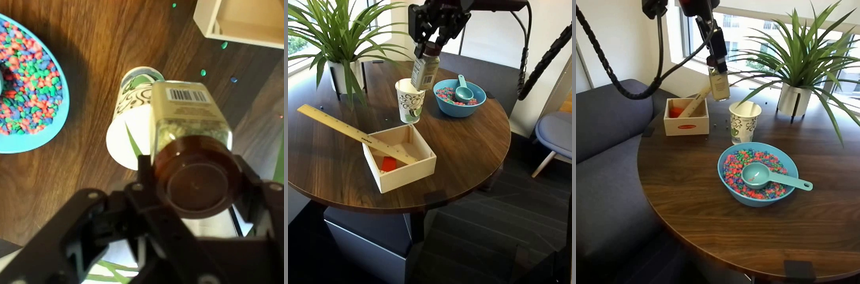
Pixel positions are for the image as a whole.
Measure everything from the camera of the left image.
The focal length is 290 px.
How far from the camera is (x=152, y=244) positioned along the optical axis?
90 mm

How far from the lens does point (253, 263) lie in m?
0.086

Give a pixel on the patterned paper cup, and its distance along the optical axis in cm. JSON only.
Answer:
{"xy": [131, 103], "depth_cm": 28.7}

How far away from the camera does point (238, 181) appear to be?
0.470 ft

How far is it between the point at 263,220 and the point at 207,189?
3.4 centimetres

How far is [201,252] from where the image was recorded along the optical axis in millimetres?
78

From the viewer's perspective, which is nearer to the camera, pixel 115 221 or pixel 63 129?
pixel 115 221

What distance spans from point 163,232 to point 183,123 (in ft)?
0.260

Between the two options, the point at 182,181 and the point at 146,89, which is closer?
the point at 182,181

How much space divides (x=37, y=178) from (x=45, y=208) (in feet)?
0.276

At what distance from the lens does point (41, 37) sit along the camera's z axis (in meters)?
0.338

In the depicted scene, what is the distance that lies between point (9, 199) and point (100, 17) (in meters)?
0.365

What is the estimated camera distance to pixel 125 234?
4.73 inches

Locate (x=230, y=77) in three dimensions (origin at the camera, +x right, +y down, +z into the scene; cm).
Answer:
(11.8, -8.6, 38.9)

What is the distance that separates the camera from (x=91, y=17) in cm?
32.8

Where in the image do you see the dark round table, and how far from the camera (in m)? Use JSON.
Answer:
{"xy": [30, 197], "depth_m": 0.517}

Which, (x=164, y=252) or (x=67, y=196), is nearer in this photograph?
(x=164, y=252)

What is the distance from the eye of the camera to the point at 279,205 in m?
0.109

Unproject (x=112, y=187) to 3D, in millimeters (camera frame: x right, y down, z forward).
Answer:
(-53, 80, 512)
